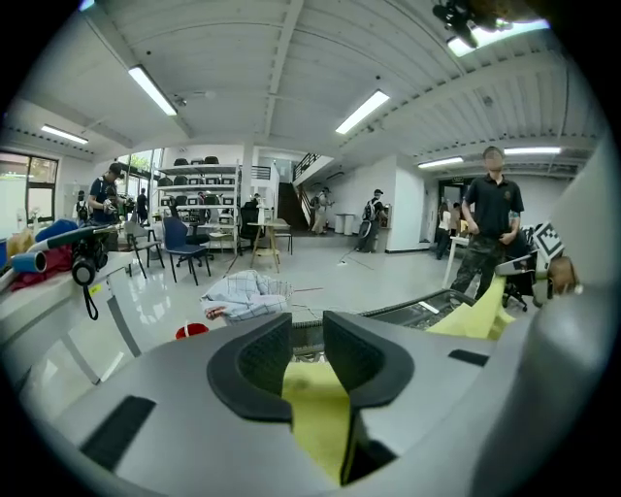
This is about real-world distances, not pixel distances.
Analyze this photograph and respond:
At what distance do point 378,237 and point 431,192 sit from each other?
9.371 feet

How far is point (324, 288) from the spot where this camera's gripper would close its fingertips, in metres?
1.663

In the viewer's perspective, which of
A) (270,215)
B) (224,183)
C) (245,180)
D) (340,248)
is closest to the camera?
(224,183)

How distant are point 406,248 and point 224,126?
556.7cm

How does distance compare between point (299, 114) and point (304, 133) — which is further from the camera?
point (304, 133)

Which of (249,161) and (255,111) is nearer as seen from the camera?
(255,111)

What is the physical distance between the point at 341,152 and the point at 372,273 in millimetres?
3224

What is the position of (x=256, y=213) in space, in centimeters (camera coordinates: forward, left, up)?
(297.8, 108.8, 64.8)

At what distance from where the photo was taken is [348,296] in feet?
5.015

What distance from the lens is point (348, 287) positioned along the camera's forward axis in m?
1.739

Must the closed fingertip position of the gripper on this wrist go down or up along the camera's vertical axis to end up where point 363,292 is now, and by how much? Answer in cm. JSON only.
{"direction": "down", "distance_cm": 53.1}

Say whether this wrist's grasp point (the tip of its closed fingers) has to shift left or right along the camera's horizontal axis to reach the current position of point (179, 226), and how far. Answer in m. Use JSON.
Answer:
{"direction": "left", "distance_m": 1.661}

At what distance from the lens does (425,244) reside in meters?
4.087

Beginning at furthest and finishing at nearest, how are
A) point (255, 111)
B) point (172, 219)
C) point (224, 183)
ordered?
point (224, 183), point (255, 111), point (172, 219)

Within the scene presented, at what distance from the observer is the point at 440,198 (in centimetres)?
395.1

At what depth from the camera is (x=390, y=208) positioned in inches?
138.70

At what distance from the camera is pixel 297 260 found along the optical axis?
2715 millimetres

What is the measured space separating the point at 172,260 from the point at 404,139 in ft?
15.451

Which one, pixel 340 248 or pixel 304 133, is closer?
pixel 304 133

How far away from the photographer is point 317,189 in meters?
6.072

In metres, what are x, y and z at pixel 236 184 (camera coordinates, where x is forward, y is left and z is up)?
(2.552, 1.383, 1.133)

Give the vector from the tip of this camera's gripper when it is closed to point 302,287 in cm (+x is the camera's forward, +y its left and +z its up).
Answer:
(157.6, 7.5, -47.3)

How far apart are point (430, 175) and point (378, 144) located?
2459mm

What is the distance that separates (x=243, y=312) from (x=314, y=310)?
0.841m

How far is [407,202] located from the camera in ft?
11.546

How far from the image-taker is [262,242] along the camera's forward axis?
319.4cm

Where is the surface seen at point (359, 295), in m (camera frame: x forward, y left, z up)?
(1.554, -0.585, -0.593)
